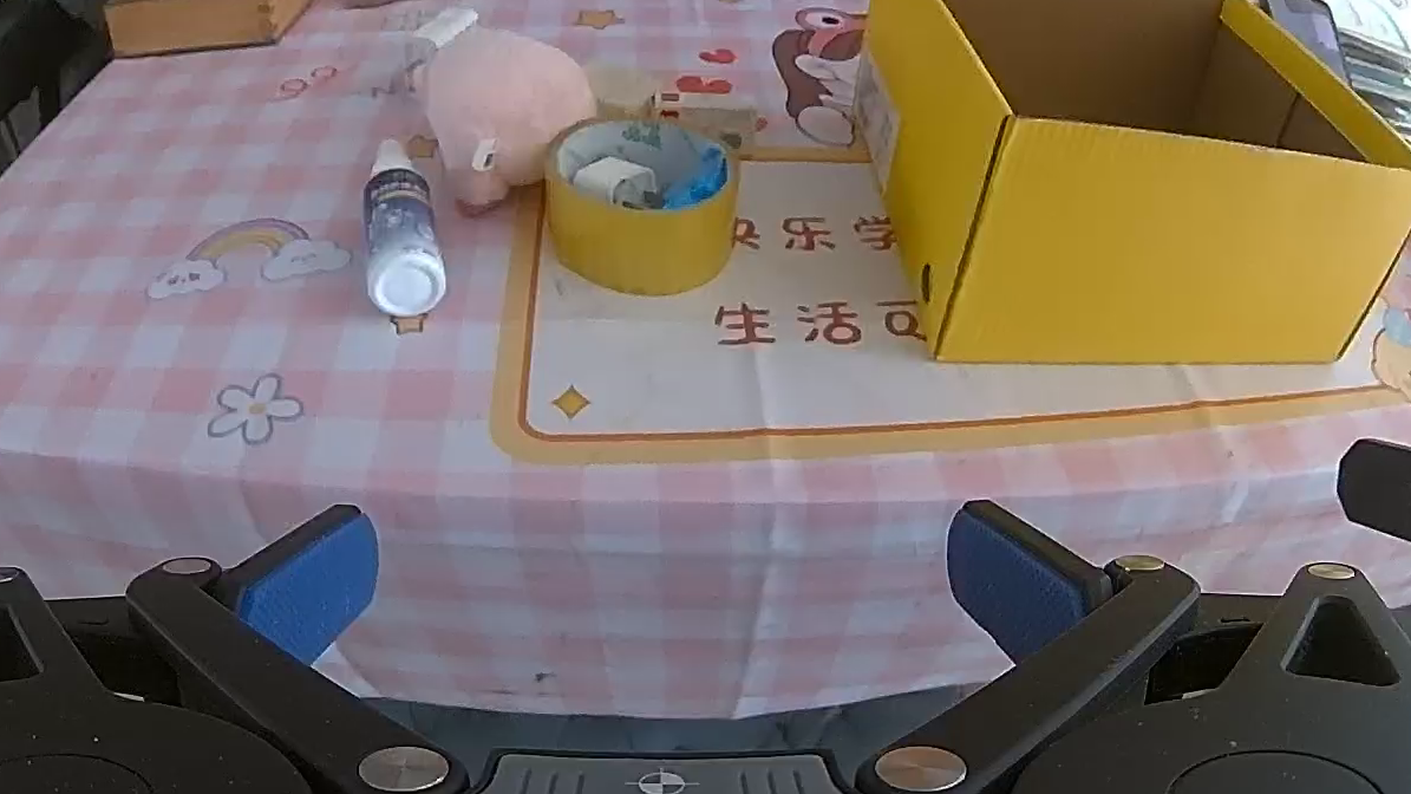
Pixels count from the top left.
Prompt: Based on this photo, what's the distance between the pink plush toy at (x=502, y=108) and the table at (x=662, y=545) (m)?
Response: My estimate is 0.204 m.

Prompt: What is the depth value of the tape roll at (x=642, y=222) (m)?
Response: It's about 0.363 m away.

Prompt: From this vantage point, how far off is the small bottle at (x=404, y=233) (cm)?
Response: I'd estimate 35.8 cm.

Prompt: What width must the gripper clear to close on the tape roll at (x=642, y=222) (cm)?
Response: The tape roll at (x=642, y=222): about 8.4 cm.

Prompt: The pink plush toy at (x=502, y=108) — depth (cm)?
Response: The pink plush toy at (x=502, y=108) sits about 38.7 cm away.

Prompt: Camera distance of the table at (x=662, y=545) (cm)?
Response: I'd estimate 31.0 cm.

